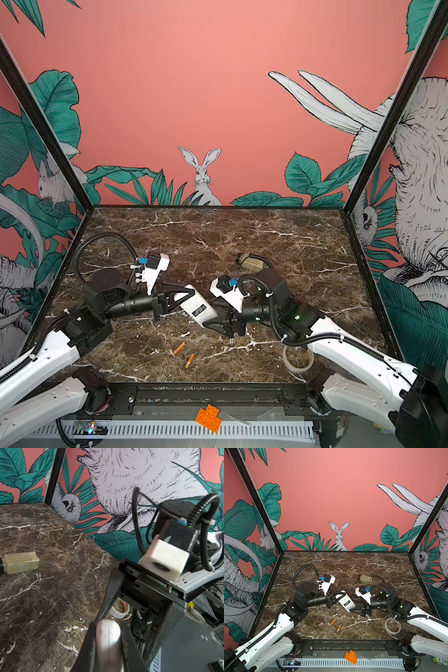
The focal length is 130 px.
1. Find out if the small bottle near (18, 563) is farther than 720 millimeters from the camera
No
2. I need to know if the spot at (60, 518) is closer than 300 millimeters to the camera.
No
3. From where this photo was taken, how far away is the spot at (17, 622)? (in mm)
293 millimeters
4. Which one is farther, camera-wise: the spot at (16, 469) or the spot at (21, 560)?
The spot at (16, 469)
5. Depth-wise, the spot at (207, 623) or the spot at (185, 586): which comes first?
The spot at (185, 586)
6. The spot at (207, 623) is how far from the spot at (21, 560)? (in mm)
996 millimeters
